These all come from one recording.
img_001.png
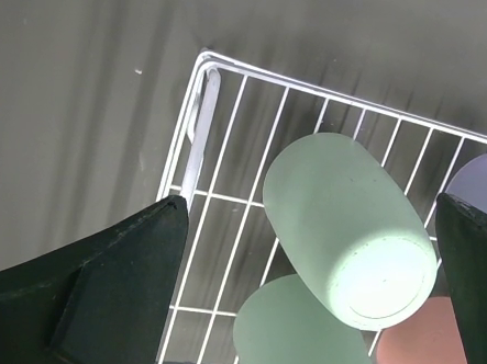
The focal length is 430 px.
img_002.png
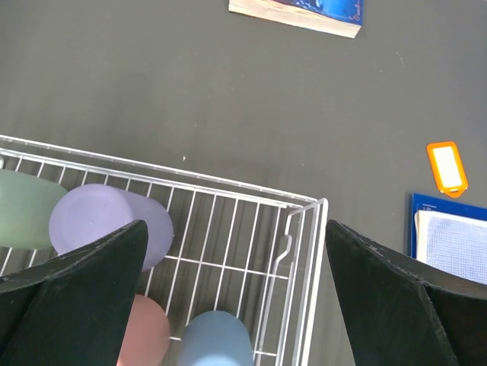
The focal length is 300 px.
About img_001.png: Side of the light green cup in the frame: right.
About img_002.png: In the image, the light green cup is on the left.
